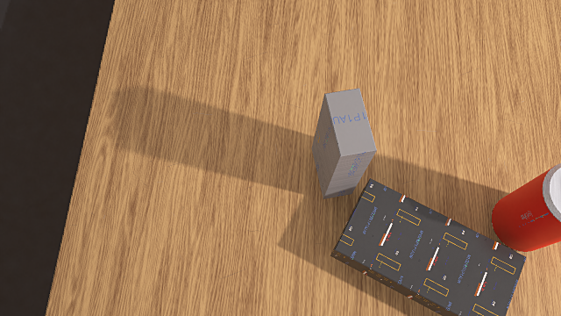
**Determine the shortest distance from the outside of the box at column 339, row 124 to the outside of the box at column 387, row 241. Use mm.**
About 9mm

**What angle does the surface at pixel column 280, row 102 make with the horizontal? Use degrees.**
About 0 deg

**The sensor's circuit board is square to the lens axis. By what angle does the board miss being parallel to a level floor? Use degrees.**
About 20 deg

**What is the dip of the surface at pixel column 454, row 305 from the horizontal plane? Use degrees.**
About 0 deg

